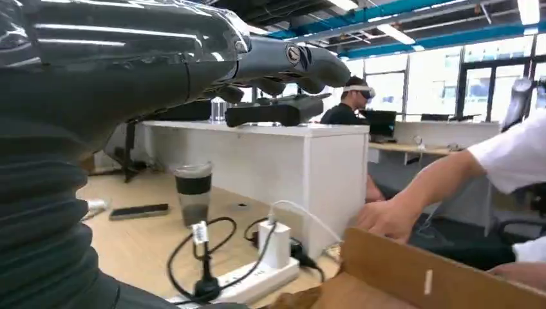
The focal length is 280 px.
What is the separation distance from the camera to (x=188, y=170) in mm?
520
